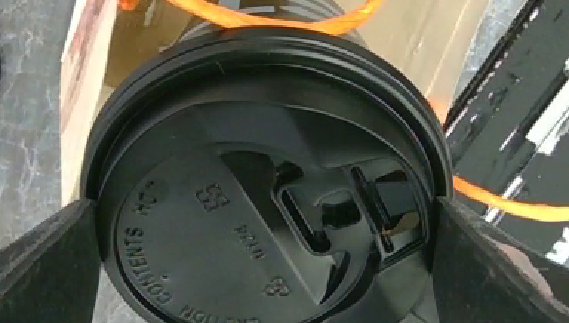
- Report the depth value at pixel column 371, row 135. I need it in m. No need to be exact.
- 0.13 m
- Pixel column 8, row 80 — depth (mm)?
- 494 mm
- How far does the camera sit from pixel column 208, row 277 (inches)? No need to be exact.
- 6 in
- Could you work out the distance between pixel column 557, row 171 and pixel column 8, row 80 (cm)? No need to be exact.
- 42 cm
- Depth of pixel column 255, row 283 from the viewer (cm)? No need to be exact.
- 15 cm
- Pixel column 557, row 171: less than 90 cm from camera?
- Yes
